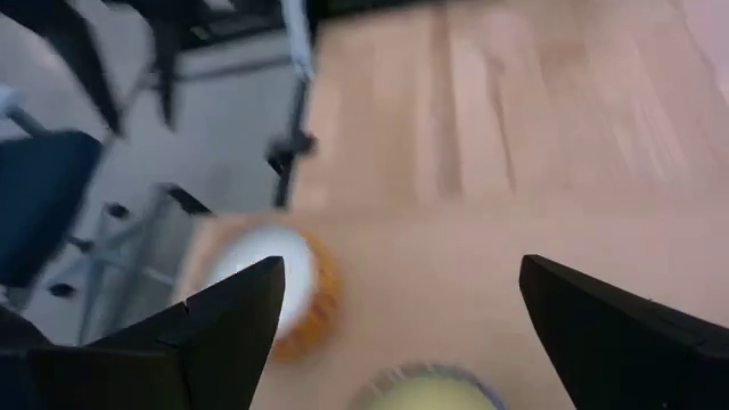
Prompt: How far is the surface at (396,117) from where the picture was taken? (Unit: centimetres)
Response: Its depth is about 42 centimetres.

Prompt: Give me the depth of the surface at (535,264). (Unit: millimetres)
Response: The camera is 97 millimetres from the surface at (535,264).

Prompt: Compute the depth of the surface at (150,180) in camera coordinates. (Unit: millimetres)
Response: Around 1726 millimetres.

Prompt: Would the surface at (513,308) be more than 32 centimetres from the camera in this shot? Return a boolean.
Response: false

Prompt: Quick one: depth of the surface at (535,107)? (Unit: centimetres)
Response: Roughly 38 centimetres.

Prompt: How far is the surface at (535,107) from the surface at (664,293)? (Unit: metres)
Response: Roughly 0.28 metres in a straight line.

